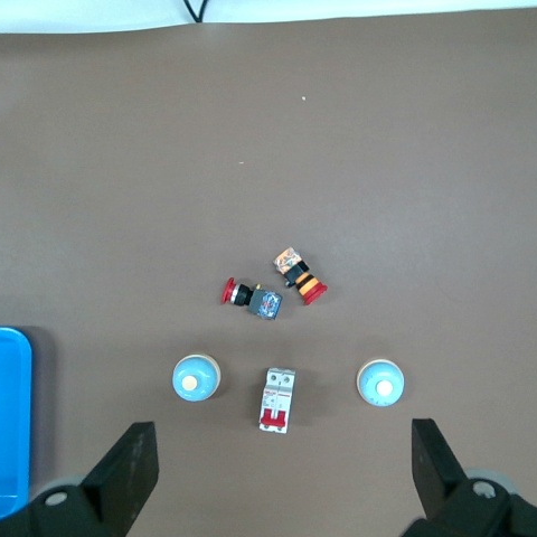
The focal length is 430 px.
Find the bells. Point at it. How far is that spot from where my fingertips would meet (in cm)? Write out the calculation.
Where the fingertips would meet: pixel (283, 427), depth ~ 16.4 cm
Bells: pixel (197, 377), depth ~ 56.4 cm
Ahead = object depth - fingertip depth = 56.4 - 16.4 = 40.0 cm
Right of the fingertips ~ -13.9 cm
Down from the fingertips ~ 8.0 cm
Straight-line distance = sqrt(ahead**2 + right**2 + down**2) = sqrt(40.0**2 + (-13.9)**2 + 8.0**2) = 43.1 cm
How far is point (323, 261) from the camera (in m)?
0.611
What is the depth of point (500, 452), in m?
0.605
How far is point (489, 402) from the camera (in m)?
0.607
